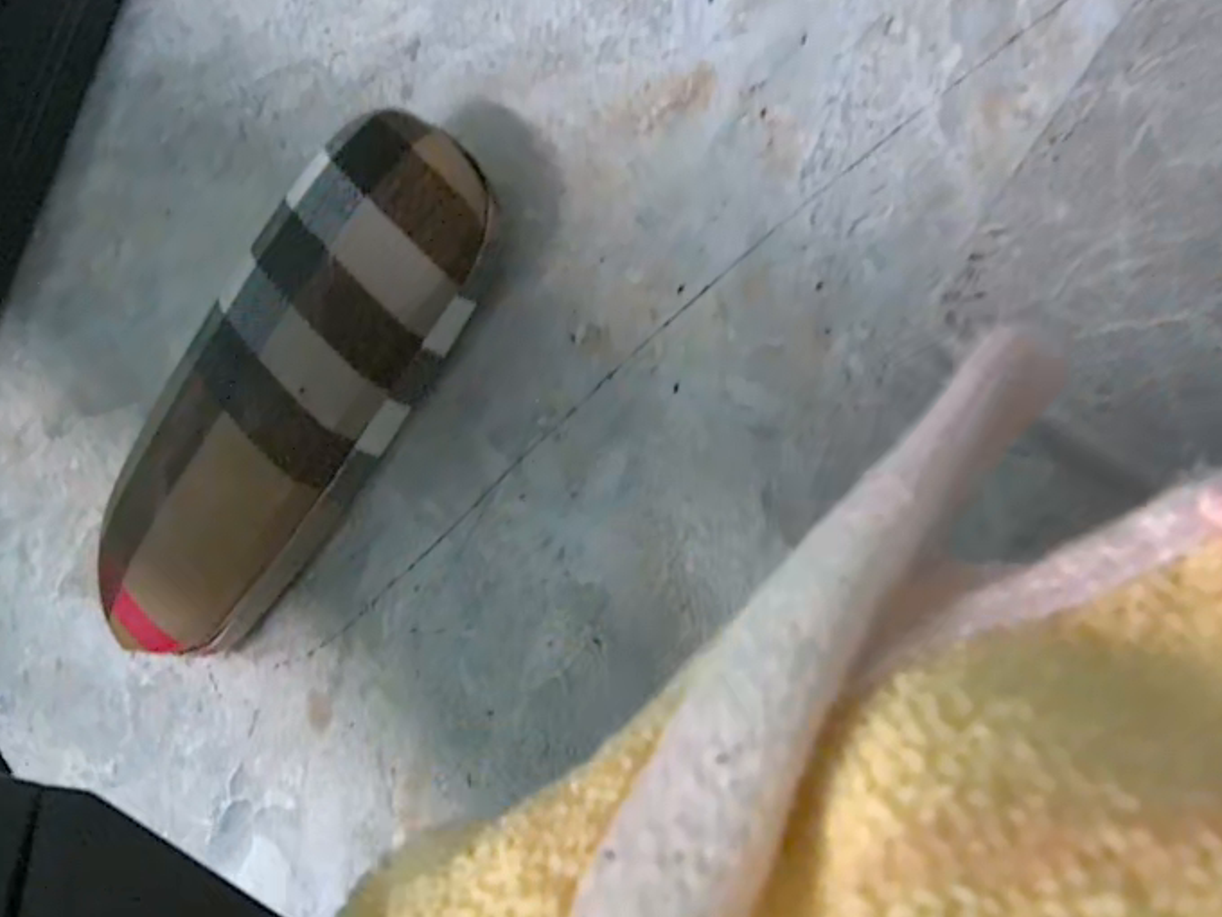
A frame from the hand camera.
A gripper closing on the plaid case near (297, 392) needs an opening of about 61 millimetres.
The longest side of the plaid case near (297, 392) is approximately 159 millimetres.
